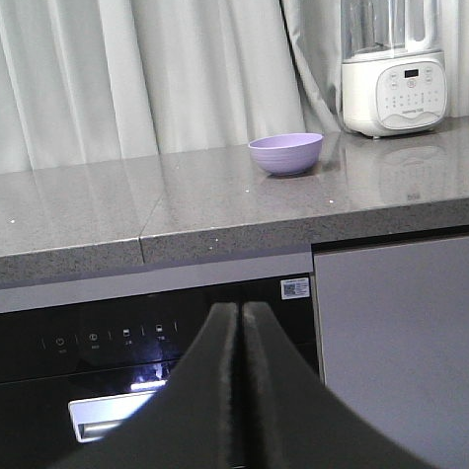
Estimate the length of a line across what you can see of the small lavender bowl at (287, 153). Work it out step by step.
True span ≈ 11.7 cm
Endpoints: (252, 158), (320, 150)
Apparent span = √((320 - 252)² + (158 - 150)²) = 68 px
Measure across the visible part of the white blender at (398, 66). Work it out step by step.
True span ≈ 21.6 cm
Endpoints: (342, 66), (443, 66)
Apparent span = 443 - 342 = 101 px
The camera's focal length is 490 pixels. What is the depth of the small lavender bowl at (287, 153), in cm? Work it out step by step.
Distance = focal length × true span / apparent span = 490 × 11.7 / 68 = 84.3 cm
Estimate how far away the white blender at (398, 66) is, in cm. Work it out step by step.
Distance = focal length × true span / apparent span = 490 × 21.6 / 101 = 104.8 cm
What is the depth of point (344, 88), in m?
1.17
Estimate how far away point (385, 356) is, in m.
0.74
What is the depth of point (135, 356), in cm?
72.8
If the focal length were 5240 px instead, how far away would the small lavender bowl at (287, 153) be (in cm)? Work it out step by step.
Distance = focal length × true span / apparent span = 5240 × 11.7 / 68 = 901.6 cm
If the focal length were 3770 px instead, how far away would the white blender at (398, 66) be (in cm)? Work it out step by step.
Distance = focal length × true span / apparent span = 3770 × 21.6 / 101 = 806.3 cm
